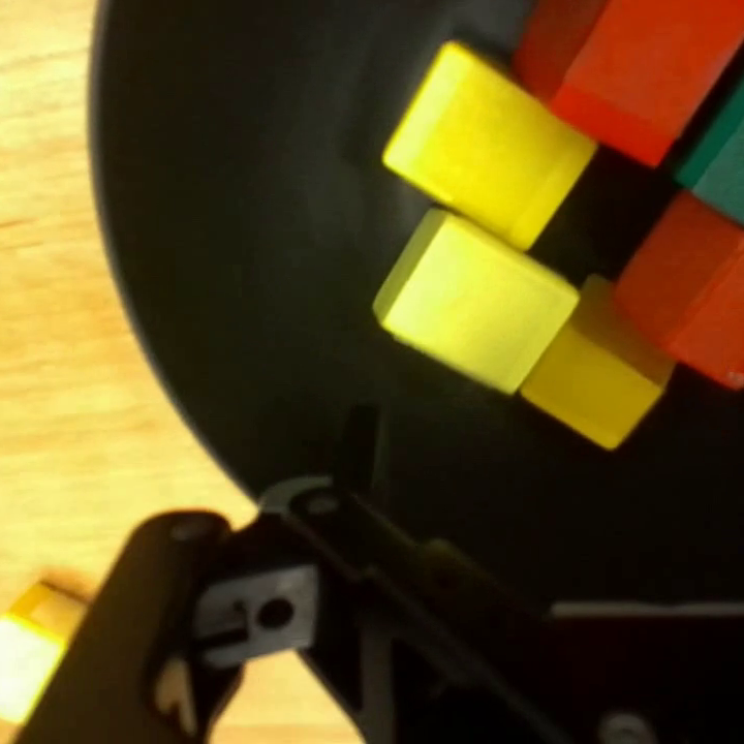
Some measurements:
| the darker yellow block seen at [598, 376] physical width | 27 mm |
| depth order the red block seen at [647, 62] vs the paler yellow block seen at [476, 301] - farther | The paler yellow block |
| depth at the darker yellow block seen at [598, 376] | 173 mm |
